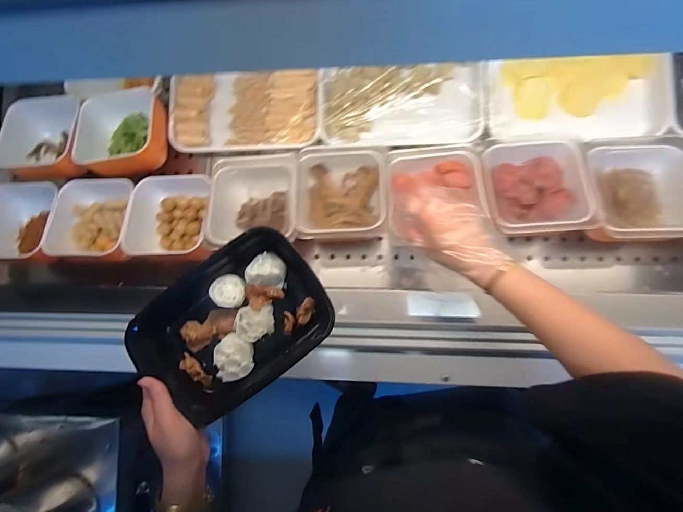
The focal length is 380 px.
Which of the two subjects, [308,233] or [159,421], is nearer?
[159,421]

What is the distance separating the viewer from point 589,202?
57.6 cm

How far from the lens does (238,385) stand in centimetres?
41.0

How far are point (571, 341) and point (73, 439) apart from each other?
32.82 inches

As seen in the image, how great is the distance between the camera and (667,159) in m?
0.595

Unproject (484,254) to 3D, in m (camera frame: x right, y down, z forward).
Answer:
(0.154, -0.001, 0.407)

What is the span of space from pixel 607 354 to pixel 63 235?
85.9 centimetres

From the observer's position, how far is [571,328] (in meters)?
0.364

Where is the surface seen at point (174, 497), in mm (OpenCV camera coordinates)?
(-164, 237, 370)

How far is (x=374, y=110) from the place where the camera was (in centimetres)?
70.4

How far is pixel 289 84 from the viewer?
73.9cm

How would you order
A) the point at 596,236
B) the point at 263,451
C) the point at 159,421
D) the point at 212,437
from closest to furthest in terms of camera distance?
the point at 159,421 < the point at 596,236 < the point at 212,437 < the point at 263,451

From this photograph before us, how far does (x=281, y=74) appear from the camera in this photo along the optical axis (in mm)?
739

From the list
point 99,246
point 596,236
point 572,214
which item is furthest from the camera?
point 99,246

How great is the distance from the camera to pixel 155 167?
74.6cm

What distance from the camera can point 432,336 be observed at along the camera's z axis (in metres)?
0.545

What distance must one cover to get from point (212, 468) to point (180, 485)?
0.970 m

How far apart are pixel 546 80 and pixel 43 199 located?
108.2cm

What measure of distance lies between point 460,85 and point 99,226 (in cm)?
74.7

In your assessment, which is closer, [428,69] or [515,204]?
[515,204]

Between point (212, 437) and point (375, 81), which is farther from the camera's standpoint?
point (212, 437)

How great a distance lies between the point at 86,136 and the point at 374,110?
0.557 meters

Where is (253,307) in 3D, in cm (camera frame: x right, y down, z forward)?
(-9.3, 5.5, 40.1)
